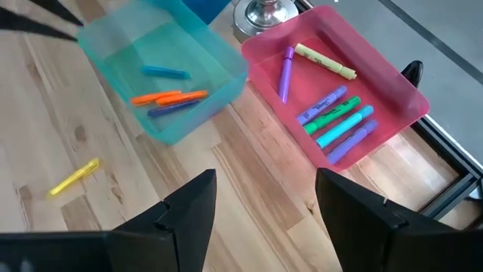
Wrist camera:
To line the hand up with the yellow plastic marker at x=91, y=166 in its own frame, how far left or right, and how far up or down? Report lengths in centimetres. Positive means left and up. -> (25.4, -12.3)
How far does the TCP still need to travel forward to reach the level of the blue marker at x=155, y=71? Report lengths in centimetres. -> 36.7
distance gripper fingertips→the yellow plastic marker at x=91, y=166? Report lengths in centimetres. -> 37.4
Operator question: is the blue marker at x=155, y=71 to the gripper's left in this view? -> Yes
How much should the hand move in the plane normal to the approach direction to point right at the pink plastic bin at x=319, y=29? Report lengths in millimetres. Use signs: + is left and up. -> (-129, 82)
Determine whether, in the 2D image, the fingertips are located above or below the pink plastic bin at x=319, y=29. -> Below
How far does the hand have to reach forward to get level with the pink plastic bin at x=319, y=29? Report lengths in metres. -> 0.411
